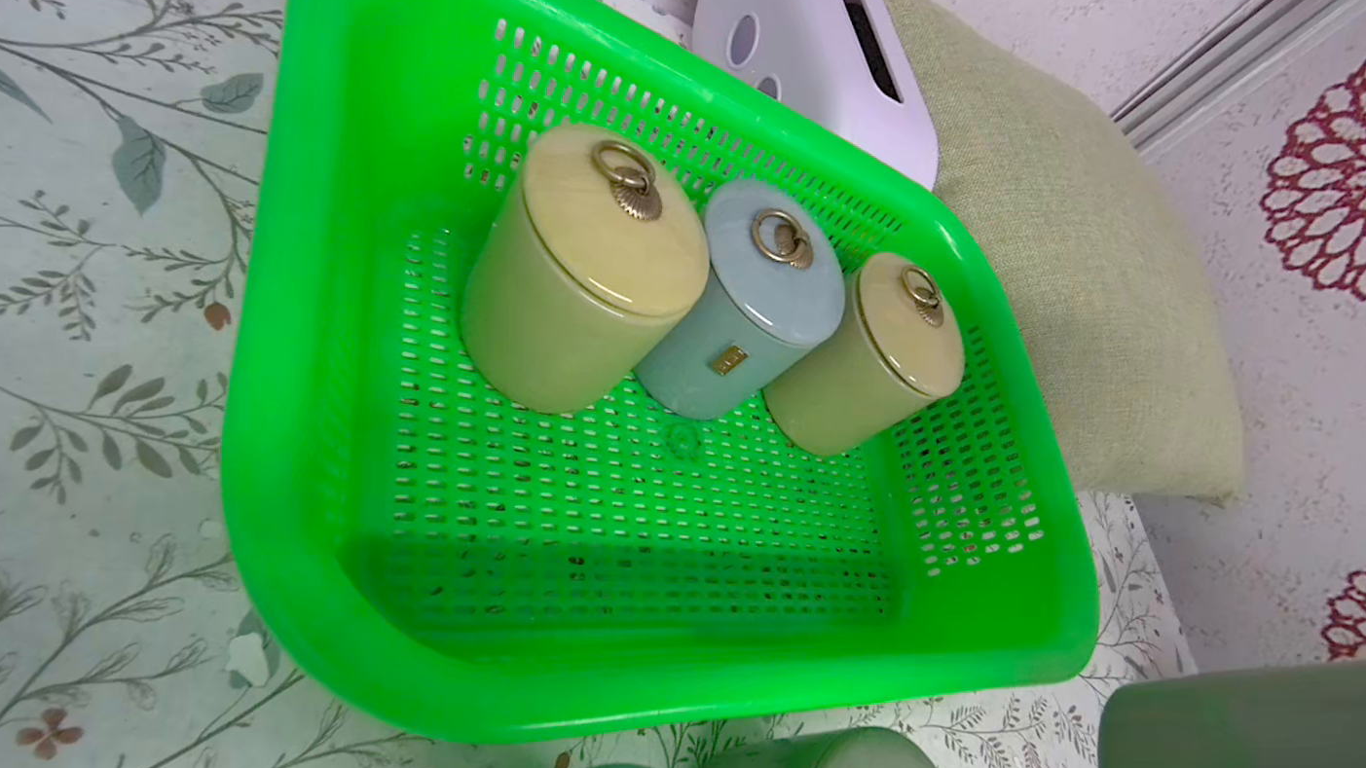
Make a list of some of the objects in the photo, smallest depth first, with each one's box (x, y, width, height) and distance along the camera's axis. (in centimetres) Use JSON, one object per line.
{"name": "yellow ceramic jar", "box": [461, 124, 248, 289], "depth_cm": 22.9}
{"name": "blue ceramic jar", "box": [637, 179, 208, 241], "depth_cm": 27.9}
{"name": "yellow ceramic jar", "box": [764, 253, 200, 203], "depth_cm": 32.2}

